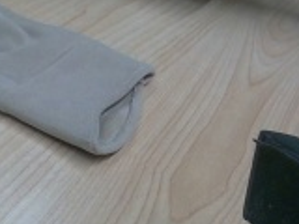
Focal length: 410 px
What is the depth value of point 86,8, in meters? Looks like 0.310m.
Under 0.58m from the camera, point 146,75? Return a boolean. True
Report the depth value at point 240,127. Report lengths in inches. Point 240,127 sits about 8.9in away.
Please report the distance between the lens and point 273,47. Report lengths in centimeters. Approximately 31.6cm.
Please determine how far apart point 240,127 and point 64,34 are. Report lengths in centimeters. Somewhere around 12.1cm.
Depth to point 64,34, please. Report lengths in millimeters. About 261mm.
